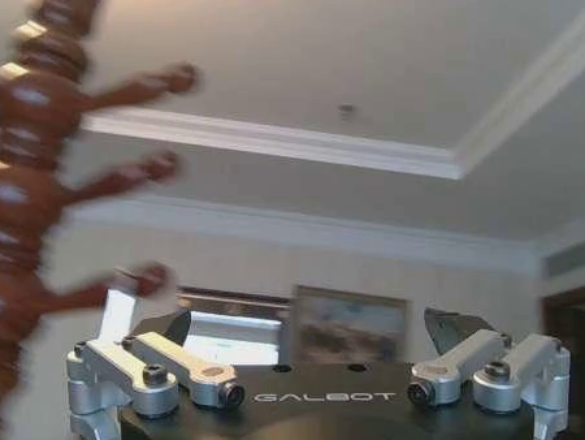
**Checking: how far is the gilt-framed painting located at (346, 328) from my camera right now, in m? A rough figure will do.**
3.5 meters

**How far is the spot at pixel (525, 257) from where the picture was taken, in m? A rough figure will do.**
3.8 meters

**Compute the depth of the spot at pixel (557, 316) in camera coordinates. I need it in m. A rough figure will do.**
3.5 meters

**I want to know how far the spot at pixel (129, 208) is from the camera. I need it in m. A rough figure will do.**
3.6 meters

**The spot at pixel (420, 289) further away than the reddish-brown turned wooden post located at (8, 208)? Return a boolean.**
True

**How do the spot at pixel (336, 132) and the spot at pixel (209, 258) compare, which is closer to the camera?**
The spot at pixel (336, 132)

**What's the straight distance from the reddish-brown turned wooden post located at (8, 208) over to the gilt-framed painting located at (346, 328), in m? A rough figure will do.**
3.2 meters

